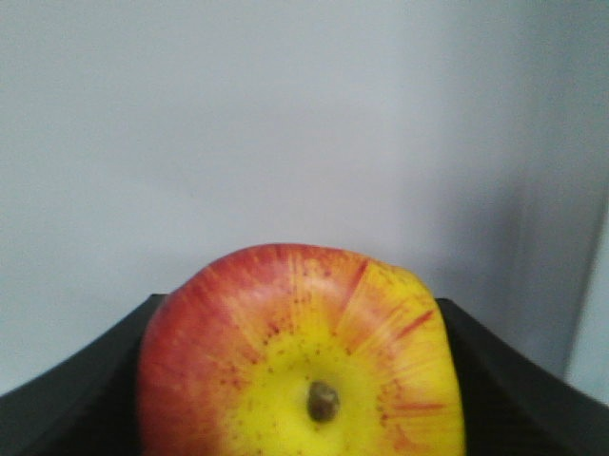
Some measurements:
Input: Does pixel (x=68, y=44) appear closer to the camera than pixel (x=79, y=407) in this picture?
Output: no
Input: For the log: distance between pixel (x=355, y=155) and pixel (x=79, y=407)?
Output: 9.9 cm
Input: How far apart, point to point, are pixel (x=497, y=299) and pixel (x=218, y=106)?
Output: 10.6 cm
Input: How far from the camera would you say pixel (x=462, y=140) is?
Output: 13.8 cm
